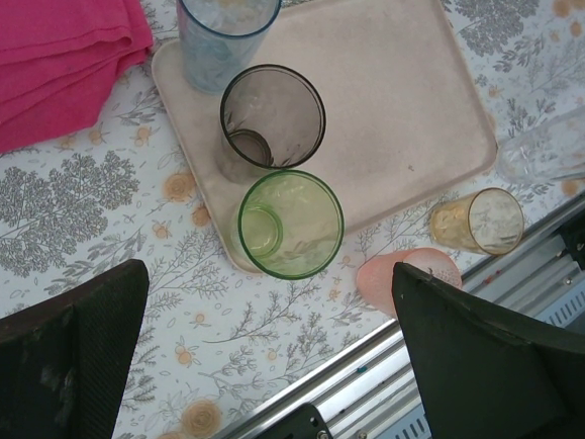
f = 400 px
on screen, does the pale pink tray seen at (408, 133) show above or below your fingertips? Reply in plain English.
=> The pale pink tray seen at (408, 133) appears above the fingertips in the picture.
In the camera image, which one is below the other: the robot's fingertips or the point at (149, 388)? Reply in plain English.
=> The point at (149, 388) appears below the robot's fingertips in the camera image.
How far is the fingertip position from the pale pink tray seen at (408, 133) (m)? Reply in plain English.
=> I estimate 0.404 meters.
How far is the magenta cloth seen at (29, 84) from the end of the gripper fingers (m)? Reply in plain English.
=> Estimated at 0.343 meters.
